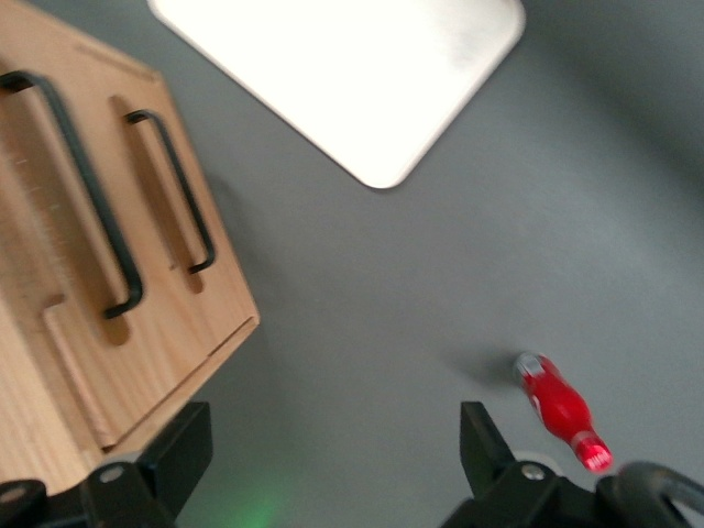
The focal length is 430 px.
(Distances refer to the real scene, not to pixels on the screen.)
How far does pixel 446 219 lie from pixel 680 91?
1.002ft

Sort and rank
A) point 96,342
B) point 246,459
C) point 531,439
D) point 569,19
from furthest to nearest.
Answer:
point 246,459
point 531,439
point 569,19
point 96,342

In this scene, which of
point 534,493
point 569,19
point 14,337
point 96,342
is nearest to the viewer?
point 534,493

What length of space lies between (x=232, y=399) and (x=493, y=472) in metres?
0.567

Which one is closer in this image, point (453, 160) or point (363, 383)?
point (453, 160)

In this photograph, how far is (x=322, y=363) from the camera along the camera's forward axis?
58.7cm

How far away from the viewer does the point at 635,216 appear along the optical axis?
1.704 feet

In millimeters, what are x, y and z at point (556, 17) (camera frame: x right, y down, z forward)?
(230, -286, 484)

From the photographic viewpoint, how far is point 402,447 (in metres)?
0.603

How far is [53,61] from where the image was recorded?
0.332 metres

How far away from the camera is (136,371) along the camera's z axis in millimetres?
309

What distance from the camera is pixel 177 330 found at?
378 mm

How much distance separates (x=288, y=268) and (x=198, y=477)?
0.441m

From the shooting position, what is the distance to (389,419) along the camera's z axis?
0.596 meters

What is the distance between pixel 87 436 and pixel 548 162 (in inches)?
20.76

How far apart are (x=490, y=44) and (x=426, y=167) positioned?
15.8cm

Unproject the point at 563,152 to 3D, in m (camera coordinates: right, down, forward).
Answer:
(0.251, -0.136, 0.512)

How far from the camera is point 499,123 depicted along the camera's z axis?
1.674ft

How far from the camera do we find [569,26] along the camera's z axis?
1.591 ft

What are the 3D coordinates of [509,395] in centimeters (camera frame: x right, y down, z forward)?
(20.9, 17.9, 57.6)

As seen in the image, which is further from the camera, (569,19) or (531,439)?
(531,439)

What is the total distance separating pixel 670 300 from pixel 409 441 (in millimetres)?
390

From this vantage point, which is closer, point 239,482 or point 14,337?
point 14,337
